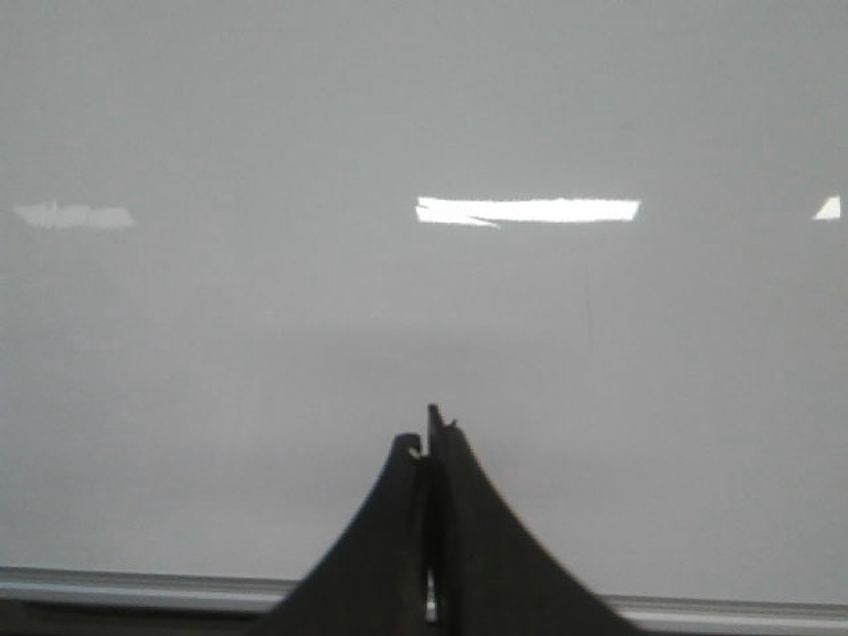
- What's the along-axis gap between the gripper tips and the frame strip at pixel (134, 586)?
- It's 19.5 centimetres.
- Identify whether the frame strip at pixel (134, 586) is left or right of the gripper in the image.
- I'd say left.
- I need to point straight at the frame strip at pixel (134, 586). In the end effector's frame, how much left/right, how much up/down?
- Shift 16.7 centimetres left and 21.2 centimetres down.
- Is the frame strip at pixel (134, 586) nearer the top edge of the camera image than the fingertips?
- No.
